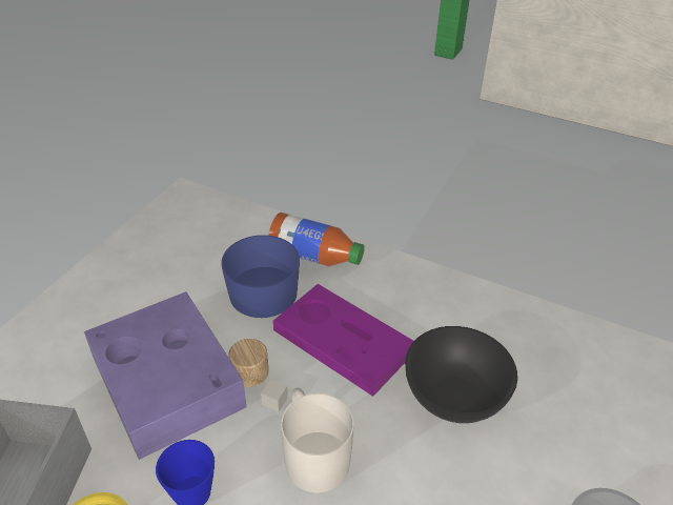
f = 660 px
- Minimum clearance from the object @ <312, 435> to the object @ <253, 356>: 62 mm
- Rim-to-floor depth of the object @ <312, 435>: 68 mm
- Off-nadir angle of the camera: 48°
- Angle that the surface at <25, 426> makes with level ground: 90°
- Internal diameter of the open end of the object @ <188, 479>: 53 mm
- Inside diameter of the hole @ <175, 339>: 32 mm
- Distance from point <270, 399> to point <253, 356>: 56 mm
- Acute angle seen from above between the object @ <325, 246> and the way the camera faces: 68°
